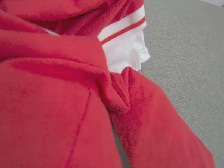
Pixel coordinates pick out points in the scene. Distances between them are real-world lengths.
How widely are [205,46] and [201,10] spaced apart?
3.80 inches

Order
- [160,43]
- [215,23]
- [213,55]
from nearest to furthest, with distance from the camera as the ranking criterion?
[160,43] → [213,55] → [215,23]

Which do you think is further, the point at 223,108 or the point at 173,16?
the point at 173,16

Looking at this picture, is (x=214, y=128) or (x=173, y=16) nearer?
(x=214, y=128)

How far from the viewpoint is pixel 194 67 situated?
0.586ft

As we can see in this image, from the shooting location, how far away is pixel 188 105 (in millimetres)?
149

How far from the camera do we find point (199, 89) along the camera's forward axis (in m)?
0.165

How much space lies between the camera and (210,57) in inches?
7.91

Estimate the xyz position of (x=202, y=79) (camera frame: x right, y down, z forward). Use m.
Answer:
(0.109, -0.004, 0.174)

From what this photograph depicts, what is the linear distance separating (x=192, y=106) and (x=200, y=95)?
22 mm

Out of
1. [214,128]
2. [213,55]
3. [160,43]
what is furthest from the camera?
[213,55]

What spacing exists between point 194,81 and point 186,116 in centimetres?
4.8

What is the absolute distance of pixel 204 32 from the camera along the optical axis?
22.6 cm

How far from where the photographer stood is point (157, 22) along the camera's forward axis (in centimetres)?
19.4

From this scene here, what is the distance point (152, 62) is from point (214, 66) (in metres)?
0.100

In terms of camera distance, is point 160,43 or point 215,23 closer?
point 160,43

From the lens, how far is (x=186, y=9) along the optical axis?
0.795 ft

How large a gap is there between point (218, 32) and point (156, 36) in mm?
141

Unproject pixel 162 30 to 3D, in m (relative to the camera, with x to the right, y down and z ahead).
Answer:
(0.065, -0.070, 0.189)

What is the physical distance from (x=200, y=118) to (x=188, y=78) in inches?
1.87

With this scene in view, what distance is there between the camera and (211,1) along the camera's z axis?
68.1 cm

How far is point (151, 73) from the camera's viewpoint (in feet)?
0.493

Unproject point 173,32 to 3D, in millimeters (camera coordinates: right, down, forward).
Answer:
(82, -68, 195)
